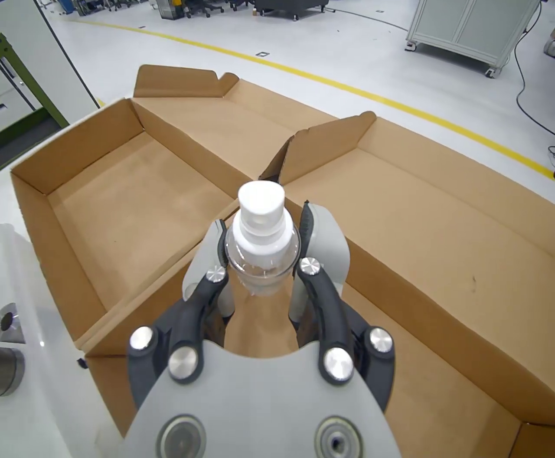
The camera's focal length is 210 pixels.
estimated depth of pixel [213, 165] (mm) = 273
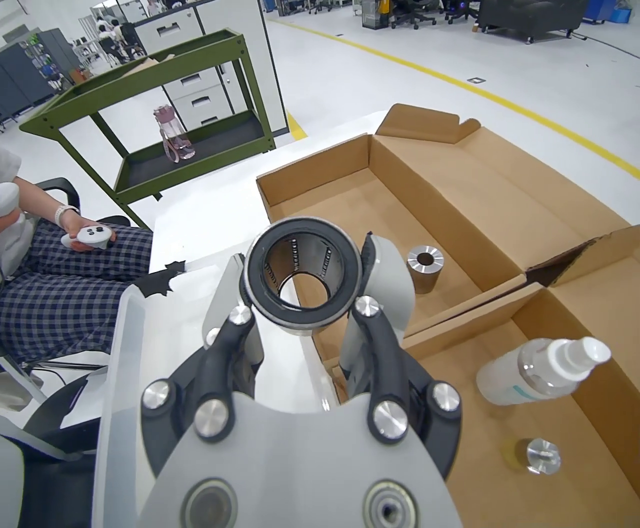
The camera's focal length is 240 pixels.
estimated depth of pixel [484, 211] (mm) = 276
